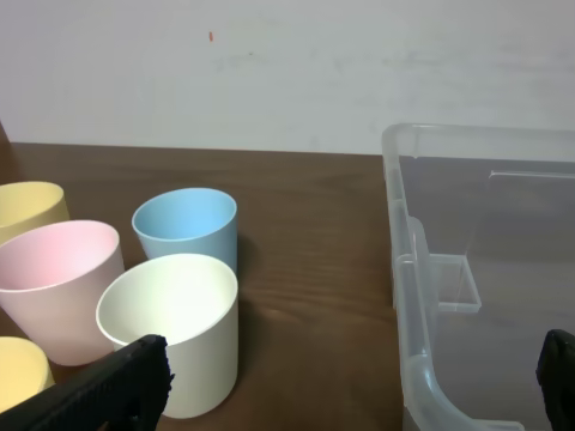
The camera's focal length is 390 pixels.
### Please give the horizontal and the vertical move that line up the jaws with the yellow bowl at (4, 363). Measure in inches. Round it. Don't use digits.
Left seven inches; down three inches

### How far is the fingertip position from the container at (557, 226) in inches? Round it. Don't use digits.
Thirteen inches

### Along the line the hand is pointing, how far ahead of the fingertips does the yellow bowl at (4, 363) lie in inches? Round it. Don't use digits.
Three inches

